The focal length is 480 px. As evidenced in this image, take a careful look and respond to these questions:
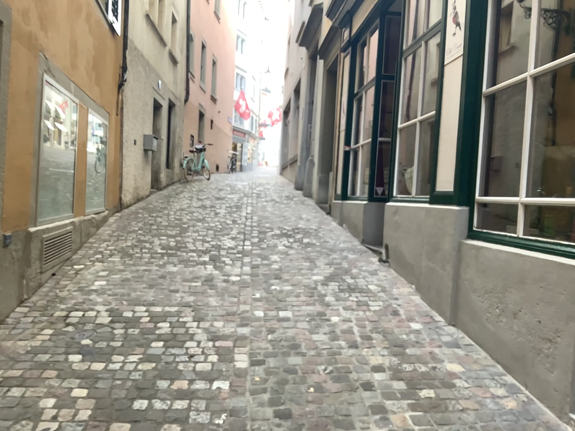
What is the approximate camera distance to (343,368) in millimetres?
2781

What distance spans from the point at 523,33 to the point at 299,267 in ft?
9.28

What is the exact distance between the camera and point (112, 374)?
8.61 ft

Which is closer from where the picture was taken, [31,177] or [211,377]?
[211,377]

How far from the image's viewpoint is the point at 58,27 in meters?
4.22

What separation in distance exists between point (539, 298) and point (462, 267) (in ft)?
2.74

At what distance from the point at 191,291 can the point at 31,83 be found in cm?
200

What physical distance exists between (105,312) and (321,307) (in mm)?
1608

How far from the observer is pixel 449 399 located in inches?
96.7

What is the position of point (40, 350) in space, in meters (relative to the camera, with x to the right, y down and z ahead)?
(-1.45, 0.80, 2.88)

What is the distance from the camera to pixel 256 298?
12.9 feet

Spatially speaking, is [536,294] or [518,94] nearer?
[536,294]

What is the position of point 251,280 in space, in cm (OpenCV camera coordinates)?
(-29, 59, 441)

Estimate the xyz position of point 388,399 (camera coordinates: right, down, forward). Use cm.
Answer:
(54, 93, 245)

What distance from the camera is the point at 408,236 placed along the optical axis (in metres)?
4.48

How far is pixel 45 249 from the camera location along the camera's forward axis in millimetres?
4156

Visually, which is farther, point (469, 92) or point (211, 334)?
point (469, 92)

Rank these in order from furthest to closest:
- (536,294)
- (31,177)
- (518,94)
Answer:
(31,177) > (518,94) > (536,294)

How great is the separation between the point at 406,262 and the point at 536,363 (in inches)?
80.9

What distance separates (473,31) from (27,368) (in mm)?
3546

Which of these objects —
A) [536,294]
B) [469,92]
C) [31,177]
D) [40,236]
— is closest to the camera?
[536,294]

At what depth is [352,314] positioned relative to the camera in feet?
11.9

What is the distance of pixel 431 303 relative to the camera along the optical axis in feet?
12.5
